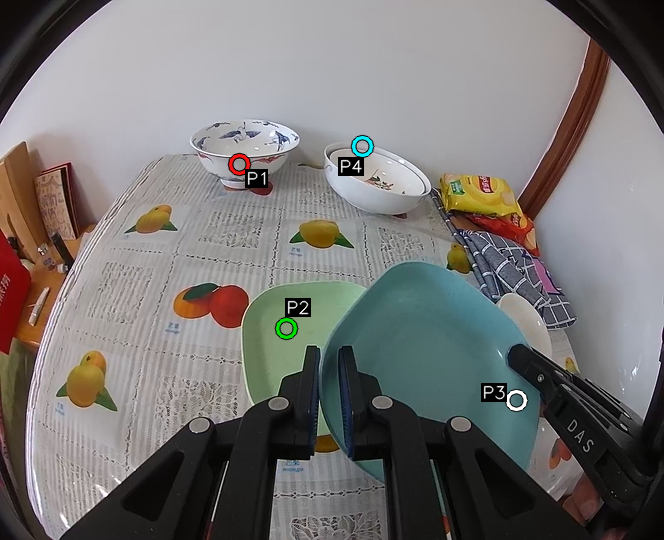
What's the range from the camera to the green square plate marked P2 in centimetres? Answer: 24.8cm
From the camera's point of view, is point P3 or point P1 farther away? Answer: Point P1
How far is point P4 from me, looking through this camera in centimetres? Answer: 45.9cm
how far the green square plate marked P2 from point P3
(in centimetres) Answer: 21.1cm
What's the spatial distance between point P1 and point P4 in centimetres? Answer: 26.9cm
